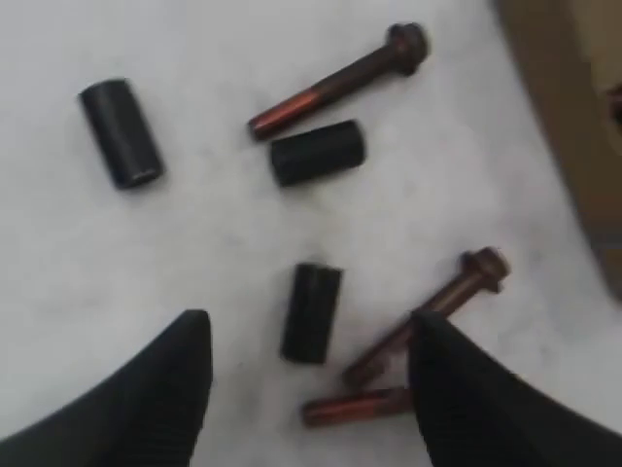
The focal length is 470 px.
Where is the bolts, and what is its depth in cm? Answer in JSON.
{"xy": [334, 83], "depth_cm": 17.9}
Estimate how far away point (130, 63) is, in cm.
17.3
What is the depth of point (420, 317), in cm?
11.1
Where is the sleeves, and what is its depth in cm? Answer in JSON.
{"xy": [313, 310], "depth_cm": 17.2}
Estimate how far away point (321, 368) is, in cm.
18.5
